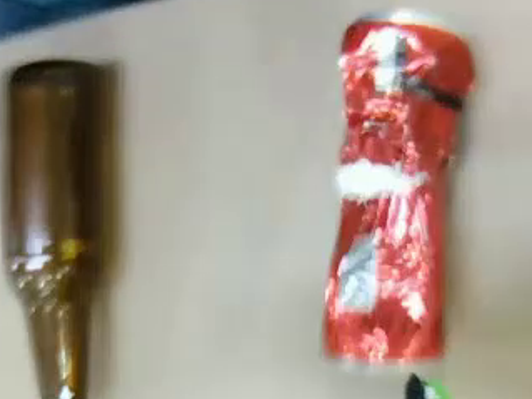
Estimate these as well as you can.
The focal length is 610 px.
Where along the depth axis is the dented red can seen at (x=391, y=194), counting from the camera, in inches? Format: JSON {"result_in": 8.5}
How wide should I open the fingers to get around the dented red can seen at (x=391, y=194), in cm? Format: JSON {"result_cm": 4.3}
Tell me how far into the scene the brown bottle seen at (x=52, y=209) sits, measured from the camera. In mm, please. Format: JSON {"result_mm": 295}
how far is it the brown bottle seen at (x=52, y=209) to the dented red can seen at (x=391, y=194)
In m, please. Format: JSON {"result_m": 0.165}
